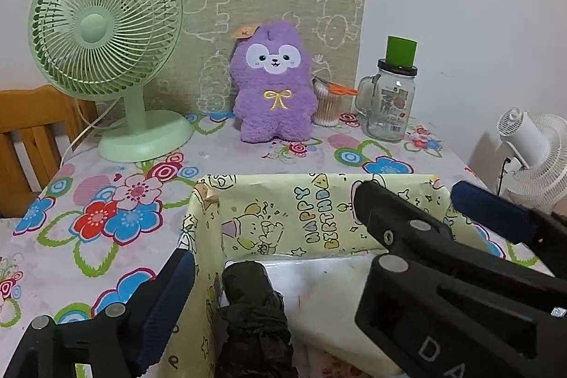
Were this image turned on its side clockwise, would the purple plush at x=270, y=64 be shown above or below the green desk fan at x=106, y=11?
below
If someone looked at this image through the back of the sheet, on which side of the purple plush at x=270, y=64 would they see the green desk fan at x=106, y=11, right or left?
right
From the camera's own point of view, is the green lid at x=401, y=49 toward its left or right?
right
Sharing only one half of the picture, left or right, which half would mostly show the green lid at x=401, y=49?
right
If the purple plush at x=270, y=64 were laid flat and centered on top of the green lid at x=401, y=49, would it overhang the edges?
yes
